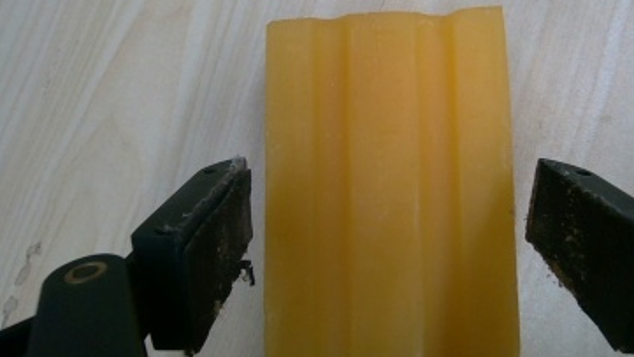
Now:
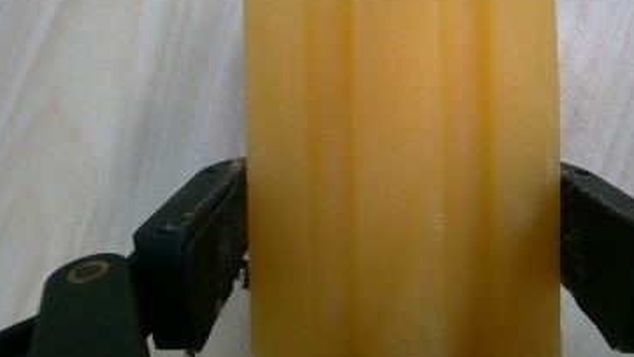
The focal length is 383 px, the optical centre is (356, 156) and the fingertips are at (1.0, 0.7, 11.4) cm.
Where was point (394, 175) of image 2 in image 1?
[382, 167]
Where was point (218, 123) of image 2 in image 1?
[242, 134]
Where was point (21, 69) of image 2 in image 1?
[87, 91]
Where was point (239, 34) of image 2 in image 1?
[262, 62]
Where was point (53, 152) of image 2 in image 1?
[107, 158]
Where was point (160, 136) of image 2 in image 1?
[194, 144]
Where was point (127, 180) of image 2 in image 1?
[165, 181]
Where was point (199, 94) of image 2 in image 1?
[227, 110]
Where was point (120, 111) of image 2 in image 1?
[163, 125]
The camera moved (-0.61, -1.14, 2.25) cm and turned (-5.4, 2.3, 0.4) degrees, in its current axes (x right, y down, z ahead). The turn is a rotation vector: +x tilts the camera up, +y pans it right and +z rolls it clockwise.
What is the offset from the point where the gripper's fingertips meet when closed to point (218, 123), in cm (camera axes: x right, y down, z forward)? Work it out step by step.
In image 1: (242, 134)
Lens distortion: small
Without the rotation = (242, 134) rotated by (5.4, -2.3, -0.4) degrees = (224, 98)
Shift in y = 98 - 123 = -25 px
Pixels from centre = 98 - 156 = -58 px
Depth = (focal length × move down - pixels from centre × move ahead) / shift = (383 × (-1.14) - (-58) × 2.25) / (-25) = (-436.62 - (-130.5)) / (-25) = -306.12 / (-25) = 12.2 cm
Right of the camera = (x - centre x) × depth / focal length = (218 - 356) × 12.2 / 383 = -4.4 cm
Down from the camera = (y - centre y) × depth / focal length = (123 - 156) × 12.2 / 383 = -1.1 cm
Offset = (right, down, depth) - fingertips = (-4.4, -1.1, 12.2) - (1.0, 0.7, 11.4) = (-5.4, -1.8, 0.8) cm
Would closing now pinch that exact spot? no
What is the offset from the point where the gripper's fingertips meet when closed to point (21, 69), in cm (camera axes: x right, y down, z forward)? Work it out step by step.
In image 1: (87, 91)
Lens distortion: small
Without the rotation = (87, 91) rotated by (5.4, -2.3, -0.4) degrees = (57, 53)
Shift in x = 57 - 21 = 36 px
Pixels from centre = 57 - 356 = -299 px
Depth = (focal length × move right - pixels from centre × move ahead) / shift = (383 × (-0.61) - (-299) × 2.25) / 36 = (-233.63 - (-672.75)) / 36 = 439.12 / 36 = 12.2 cm
Right of the camera = (x - centre x) × depth / focal length = (21 - 356) × 12.2 / 383 = -10.7 cm
Down from the camera = (y - centre y) × depth / focal length = (69 - 156) × 12.2 / 383 = -2.8 cm
Offset = (right, down, depth) - fingertips = (-10.7, -2.8, 12.2) - (1.0, 0.7, 11.4) = (-11.7, -3.5, 0.8) cm
Would closing now pinch that exact spot? no
